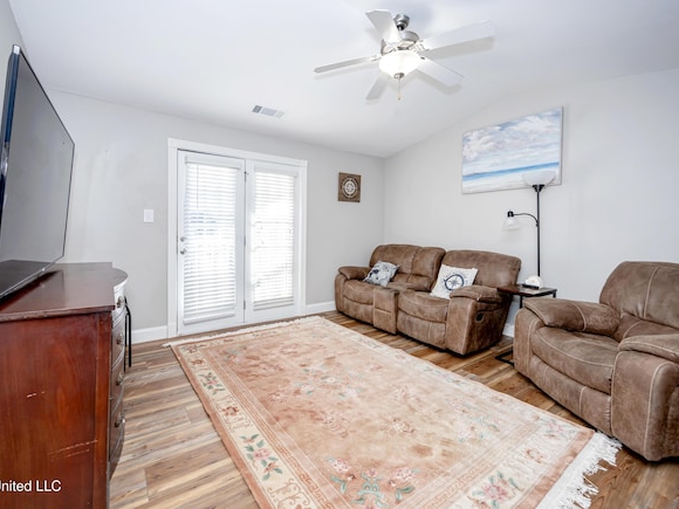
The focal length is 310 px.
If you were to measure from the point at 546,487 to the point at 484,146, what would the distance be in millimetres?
3378

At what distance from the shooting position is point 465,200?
4.04 metres

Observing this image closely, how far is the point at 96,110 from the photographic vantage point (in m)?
2.88

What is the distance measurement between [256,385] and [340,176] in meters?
3.20

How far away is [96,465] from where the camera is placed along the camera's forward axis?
0.97 meters

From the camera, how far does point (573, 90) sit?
3.14 meters

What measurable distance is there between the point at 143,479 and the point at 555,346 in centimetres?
255

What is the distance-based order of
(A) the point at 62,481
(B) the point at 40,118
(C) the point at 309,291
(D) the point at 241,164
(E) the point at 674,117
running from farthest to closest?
1. (C) the point at 309,291
2. (D) the point at 241,164
3. (E) the point at 674,117
4. (B) the point at 40,118
5. (A) the point at 62,481

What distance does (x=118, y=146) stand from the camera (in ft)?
9.85

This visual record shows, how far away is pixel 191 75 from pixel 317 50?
1.12 meters

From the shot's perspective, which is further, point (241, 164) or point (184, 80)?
point (241, 164)

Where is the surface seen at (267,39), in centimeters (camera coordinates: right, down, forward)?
(-54, -161, 234)

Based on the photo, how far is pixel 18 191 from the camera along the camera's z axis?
1014mm

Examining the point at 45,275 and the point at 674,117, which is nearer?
the point at 45,275

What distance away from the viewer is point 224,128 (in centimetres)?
361

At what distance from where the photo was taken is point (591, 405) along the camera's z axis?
1922 millimetres

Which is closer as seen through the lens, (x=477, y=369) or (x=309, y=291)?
(x=477, y=369)

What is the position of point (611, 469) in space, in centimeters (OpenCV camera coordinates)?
(137, 108, 162)

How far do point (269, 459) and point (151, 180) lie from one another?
2878 mm

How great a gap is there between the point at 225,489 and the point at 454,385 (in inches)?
68.2

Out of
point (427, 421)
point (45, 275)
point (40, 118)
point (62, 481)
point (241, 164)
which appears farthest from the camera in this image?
point (241, 164)

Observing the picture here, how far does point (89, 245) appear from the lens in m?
2.89

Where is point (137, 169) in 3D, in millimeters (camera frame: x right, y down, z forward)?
(-2029, -859, 3104)
